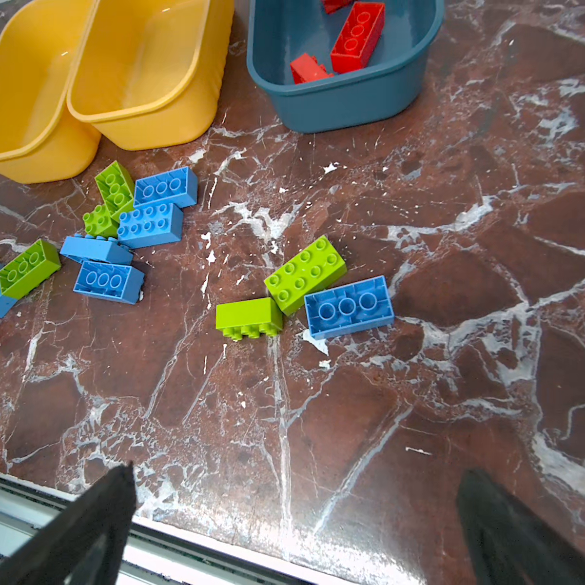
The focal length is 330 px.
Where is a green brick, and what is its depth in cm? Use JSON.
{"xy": [246, 318], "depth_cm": 26.4}
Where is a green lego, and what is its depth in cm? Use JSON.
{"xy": [315, 269], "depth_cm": 27.1}
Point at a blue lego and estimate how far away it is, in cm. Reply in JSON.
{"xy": [149, 226], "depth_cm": 33.1}
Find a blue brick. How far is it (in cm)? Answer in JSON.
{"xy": [354, 307], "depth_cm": 25.2}
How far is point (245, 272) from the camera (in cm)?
31.3
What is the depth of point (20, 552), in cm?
6.4
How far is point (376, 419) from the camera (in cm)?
24.6
